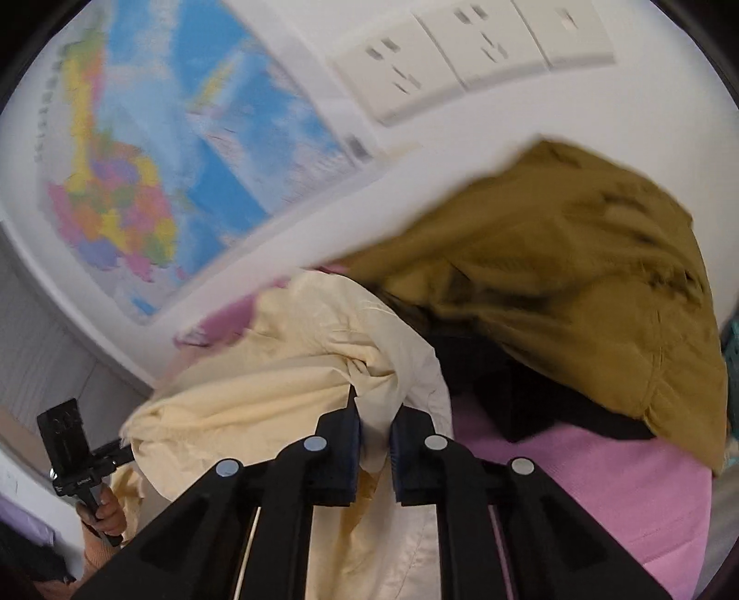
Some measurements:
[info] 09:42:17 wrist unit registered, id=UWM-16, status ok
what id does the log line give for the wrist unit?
UWM-16
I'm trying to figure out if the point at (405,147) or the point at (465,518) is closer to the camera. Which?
the point at (465,518)
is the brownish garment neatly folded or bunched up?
it's bunched up and not neatly folded.
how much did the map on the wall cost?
can't tell from the photo
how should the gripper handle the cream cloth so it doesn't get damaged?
pinch it gently, don't yank
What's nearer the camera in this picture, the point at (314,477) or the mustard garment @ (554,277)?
the point at (314,477)
